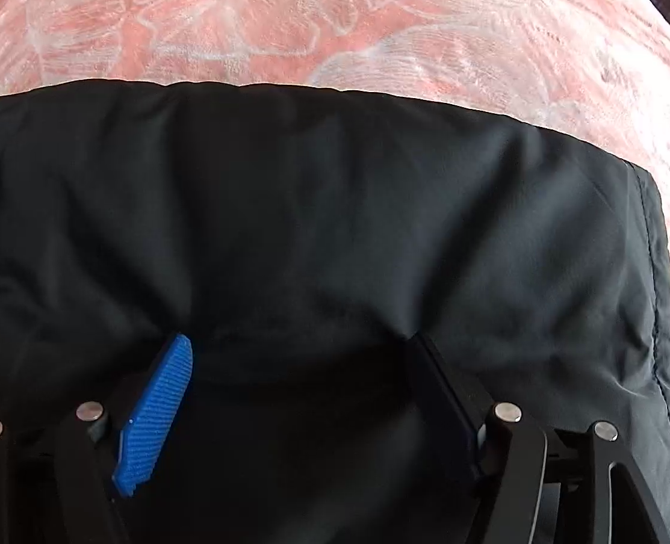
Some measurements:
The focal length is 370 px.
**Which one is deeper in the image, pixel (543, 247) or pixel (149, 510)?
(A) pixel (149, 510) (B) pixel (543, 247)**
(B)

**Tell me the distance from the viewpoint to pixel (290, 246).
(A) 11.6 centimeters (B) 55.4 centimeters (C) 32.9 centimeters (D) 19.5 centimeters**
(A)

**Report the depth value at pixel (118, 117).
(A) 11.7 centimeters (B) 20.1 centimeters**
(A)

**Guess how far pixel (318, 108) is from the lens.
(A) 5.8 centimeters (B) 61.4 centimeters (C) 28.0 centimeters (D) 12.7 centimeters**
(D)

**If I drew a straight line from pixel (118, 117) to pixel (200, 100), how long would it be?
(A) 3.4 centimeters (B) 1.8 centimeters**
(A)

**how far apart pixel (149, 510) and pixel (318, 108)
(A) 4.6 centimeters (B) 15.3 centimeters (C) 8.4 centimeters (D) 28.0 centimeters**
(B)

